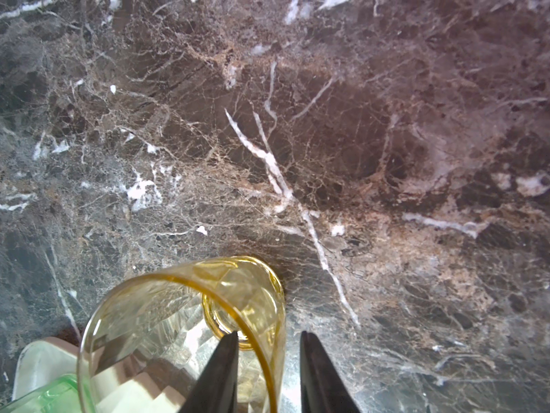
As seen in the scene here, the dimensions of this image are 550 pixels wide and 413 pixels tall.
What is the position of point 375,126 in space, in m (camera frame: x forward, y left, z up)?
(0.154, -0.064, 0.048)

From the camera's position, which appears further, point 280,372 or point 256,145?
point 256,145

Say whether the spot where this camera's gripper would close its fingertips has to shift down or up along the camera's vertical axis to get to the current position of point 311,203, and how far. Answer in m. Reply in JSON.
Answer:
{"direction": "up", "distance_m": 0.055}

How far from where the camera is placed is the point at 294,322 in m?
0.164

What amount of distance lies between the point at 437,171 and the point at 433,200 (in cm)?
1.7

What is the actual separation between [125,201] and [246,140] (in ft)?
0.379

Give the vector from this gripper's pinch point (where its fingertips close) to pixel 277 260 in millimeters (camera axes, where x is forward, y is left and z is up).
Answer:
(74, -6, 17)

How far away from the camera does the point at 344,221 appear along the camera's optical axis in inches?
6.22

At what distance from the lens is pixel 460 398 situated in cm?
14.5

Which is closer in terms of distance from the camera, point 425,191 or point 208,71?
point 425,191

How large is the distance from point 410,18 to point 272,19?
0.089 meters

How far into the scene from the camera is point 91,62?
197 mm

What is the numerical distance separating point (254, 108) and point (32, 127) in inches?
8.55

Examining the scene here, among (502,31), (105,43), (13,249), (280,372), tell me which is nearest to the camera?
(280,372)

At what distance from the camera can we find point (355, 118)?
0.513 ft

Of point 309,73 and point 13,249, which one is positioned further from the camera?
point 13,249

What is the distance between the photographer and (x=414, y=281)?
150 millimetres

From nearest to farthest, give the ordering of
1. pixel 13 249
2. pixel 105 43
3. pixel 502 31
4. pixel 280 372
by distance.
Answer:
pixel 280 372
pixel 502 31
pixel 105 43
pixel 13 249

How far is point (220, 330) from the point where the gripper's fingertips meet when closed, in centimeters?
9.2

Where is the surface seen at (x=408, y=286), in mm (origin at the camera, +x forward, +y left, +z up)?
(150, -85, -48)

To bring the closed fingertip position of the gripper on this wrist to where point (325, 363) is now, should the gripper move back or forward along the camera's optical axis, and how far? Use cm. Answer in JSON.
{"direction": "back", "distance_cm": 2.2}

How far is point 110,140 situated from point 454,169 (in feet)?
0.841

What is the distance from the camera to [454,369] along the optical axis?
145 mm

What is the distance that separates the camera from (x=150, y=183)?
187mm

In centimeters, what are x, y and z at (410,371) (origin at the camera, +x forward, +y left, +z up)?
(15.0, -8.8, -10.0)

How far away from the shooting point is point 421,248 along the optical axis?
149 mm

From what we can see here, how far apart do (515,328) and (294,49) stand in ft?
0.700
